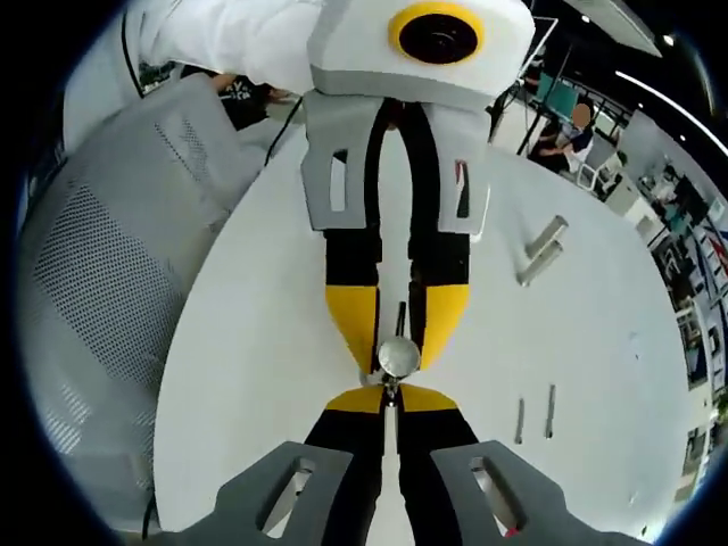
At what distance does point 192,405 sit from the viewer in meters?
0.12

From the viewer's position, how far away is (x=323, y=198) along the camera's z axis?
0.295ft

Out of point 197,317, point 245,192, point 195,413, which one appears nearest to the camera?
point 195,413

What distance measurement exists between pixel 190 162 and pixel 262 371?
0.22 m

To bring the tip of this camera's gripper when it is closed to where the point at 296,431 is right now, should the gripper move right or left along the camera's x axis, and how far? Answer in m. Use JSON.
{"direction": "left", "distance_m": 0.058}

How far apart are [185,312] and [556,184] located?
27.05 inches

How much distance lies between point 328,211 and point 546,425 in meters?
0.24

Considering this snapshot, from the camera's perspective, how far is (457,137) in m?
0.09

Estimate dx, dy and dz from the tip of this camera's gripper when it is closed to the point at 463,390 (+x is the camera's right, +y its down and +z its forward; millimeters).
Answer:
(60, 22, 36)

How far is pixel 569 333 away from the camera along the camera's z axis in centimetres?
20.4

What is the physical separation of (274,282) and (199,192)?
0.470 feet

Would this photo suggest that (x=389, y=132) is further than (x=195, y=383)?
Yes

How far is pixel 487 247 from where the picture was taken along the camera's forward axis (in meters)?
0.25

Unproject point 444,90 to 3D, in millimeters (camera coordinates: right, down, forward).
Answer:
(26, -75, 72)

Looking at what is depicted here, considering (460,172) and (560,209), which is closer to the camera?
(460,172)

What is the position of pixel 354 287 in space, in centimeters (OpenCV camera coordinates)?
(-1.0, 0.3, 9.6)

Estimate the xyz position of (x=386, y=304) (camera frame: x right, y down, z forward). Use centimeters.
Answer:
(0.6, 2.0, 19.2)

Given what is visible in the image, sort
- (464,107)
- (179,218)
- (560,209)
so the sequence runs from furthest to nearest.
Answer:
(560,209) > (179,218) > (464,107)

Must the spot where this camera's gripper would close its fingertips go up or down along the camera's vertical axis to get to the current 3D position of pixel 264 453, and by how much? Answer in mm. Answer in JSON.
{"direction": "down", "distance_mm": 53}

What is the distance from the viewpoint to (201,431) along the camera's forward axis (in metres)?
0.11

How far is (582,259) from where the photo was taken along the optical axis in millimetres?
286

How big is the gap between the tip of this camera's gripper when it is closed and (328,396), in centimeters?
4.6

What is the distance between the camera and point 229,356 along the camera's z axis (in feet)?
0.48

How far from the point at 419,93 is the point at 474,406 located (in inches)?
7.76

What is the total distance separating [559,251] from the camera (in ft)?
0.58

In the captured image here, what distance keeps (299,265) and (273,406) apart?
11.6cm

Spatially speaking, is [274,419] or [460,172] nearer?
[460,172]
